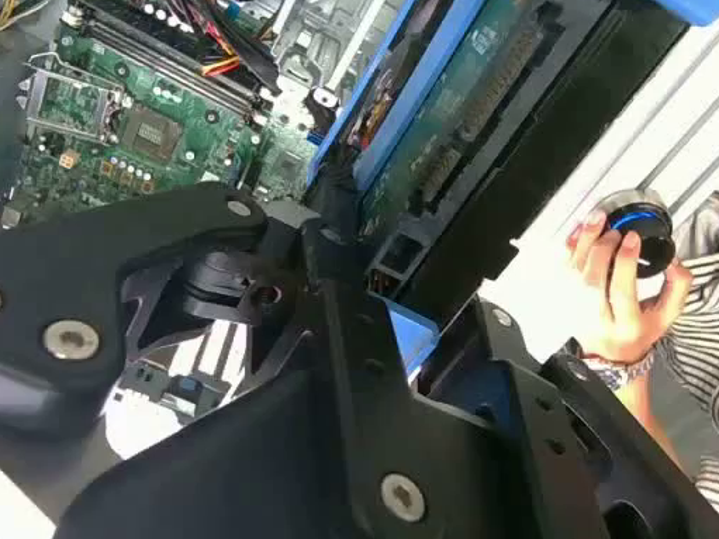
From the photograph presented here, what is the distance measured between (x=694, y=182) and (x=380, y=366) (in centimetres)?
50.7

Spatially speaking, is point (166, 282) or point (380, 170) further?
point (380, 170)

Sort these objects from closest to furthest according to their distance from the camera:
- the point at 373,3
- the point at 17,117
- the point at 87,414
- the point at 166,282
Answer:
the point at 87,414, the point at 166,282, the point at 373,3, the point at 17,117

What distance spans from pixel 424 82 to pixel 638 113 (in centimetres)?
39.8

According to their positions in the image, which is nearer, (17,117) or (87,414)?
(87,414)

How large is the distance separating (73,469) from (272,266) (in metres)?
0.053

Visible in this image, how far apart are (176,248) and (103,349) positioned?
2.7cm

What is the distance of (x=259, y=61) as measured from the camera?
35.0 cm

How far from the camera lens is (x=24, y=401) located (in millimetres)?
60

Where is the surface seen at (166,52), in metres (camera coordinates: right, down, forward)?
(-0.140, -0.158, 0.399)

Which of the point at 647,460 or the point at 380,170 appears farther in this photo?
the point at 380,170

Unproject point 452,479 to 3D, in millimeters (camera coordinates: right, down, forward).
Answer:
(13, 28, 77)

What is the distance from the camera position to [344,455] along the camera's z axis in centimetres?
6.5

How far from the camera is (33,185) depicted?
473 mm

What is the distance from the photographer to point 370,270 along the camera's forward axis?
0.118 meters

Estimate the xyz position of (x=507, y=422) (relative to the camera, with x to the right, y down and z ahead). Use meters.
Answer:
(0.023, 0.024, 0.089)

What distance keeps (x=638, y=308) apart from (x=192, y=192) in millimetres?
457

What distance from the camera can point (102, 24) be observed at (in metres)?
0.387

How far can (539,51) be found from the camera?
0.097 m

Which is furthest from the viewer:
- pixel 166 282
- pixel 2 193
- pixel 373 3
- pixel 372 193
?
pixel 2 193

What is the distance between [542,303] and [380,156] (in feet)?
1.493

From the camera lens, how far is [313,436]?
0.074m

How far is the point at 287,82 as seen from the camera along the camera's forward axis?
0.286 m
